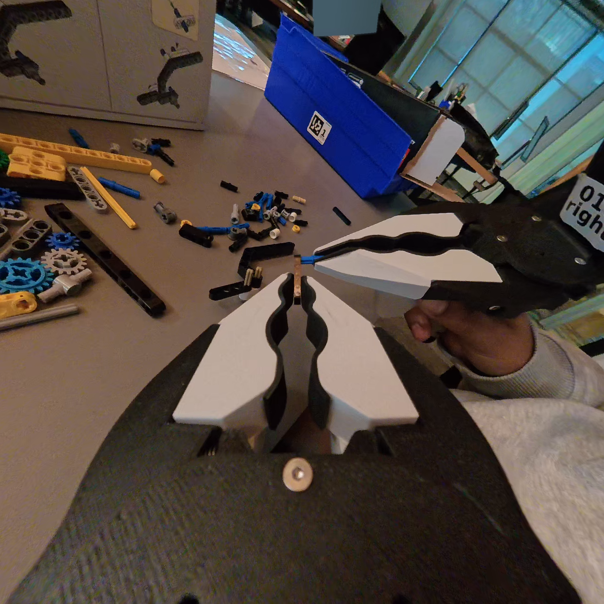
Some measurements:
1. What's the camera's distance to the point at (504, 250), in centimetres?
14.8 centimetres
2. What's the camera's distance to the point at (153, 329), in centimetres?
14.0 centimetres
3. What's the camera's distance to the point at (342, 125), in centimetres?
38.0 centimetres
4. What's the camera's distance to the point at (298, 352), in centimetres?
18.1 centimetres
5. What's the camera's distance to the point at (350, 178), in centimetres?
40.8 centimetres
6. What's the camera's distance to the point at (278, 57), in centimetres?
39.9 centimetres
